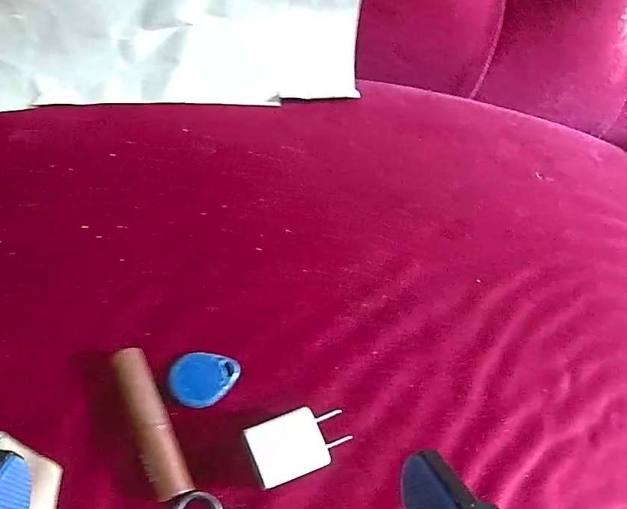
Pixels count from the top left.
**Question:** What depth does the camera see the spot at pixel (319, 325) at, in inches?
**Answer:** 9in

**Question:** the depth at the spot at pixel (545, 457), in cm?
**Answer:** 22cm

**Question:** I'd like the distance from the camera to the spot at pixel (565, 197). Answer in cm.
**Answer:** 34cm

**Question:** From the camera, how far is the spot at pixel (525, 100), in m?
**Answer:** 0.42m

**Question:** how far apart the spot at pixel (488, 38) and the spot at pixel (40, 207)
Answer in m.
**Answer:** 0.40m

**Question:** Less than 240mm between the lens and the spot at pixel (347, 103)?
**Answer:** No

